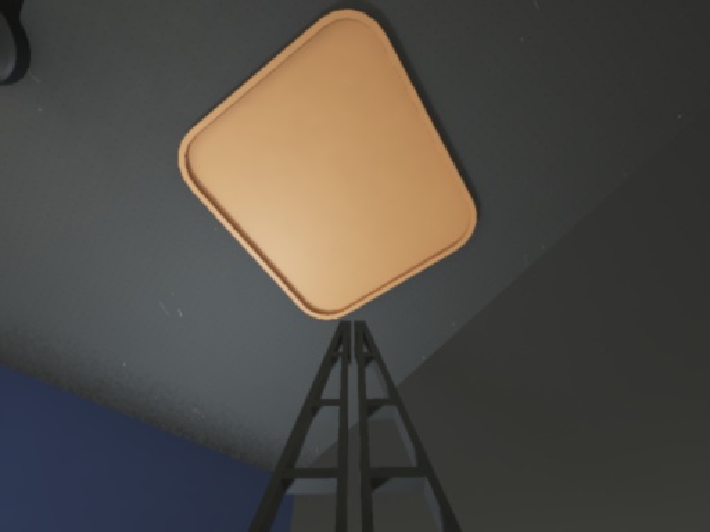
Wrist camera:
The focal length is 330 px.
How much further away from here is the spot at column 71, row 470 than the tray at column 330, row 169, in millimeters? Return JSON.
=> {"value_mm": 82}
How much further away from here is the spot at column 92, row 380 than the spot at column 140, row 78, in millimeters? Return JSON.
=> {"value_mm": 188}
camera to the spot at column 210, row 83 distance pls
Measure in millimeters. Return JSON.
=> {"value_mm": 356}
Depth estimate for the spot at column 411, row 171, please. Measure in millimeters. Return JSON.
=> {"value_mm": 402}
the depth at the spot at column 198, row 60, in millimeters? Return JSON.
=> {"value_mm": 346}
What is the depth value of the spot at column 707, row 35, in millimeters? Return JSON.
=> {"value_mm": 351}
